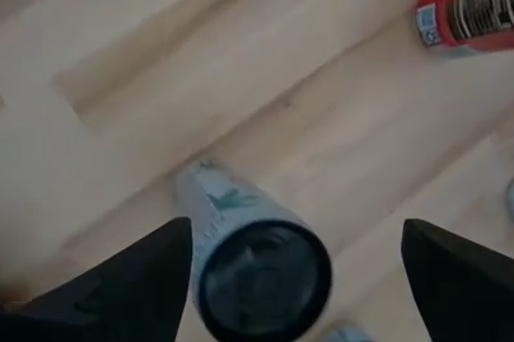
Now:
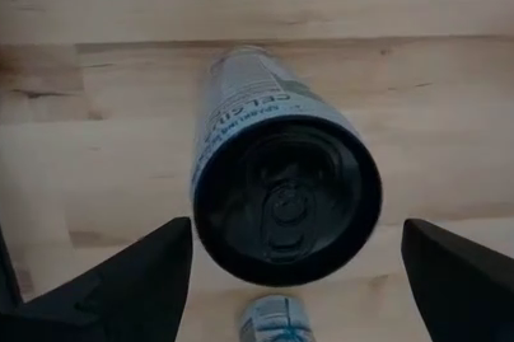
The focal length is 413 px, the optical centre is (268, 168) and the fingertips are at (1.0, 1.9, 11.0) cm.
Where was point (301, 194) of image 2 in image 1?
[268, 271]
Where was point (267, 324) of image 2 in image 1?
out of view
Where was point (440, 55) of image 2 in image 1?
[329, 80]
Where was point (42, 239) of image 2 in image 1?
out of view
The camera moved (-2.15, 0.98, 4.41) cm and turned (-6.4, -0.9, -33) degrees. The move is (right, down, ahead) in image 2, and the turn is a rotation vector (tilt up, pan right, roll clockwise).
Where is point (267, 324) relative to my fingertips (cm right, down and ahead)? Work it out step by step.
In image 1: out of view, so can't triangulate
Depth ≈ 29.3 cm
Right of the camera = (x − centre x) × depth ÷ focal length = (267 − 268) × 29.3 ÷ 413 = -0.1 cm
Down from the camera = (y − centre y) × depth ÷ focal length = (324 − 168) × 29.3 ÷ 413 = 11.1 cm
From the fingertips = (right, down, depth) − fingertips = (-0.1, 11.1, 29.3) − (1.0, 1.9, 11.0) = (-1.1, 9.2, 18.3) cm
Would the fingertips close on that exact spot? no
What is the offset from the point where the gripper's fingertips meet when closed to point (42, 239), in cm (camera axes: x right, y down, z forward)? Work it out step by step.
In image 1: out of view, so can't triangulate
Depth ≈ 28.2 cm
Right of the camera ≈ -15.6 cm
Down from the camera ≈ 4.9 cm
From the fingertips = (right, down, depth) − fingertips = (-15.6, 4.9, 28.2) − (1.0, 1.9, 11.0) = (-16.6, 3.0, 17.2) cm
Would the fingertips close on that exact spot? no
